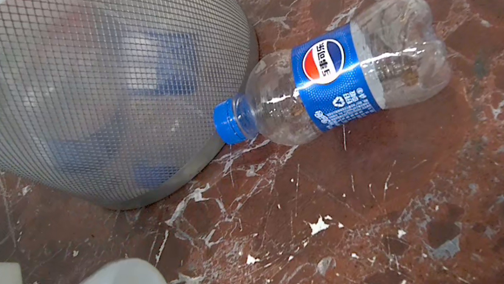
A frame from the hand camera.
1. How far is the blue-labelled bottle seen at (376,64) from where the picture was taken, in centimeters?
23.5 cm
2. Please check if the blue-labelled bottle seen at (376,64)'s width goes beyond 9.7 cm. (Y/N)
N
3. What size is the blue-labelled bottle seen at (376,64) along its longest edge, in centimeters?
15.7 cm
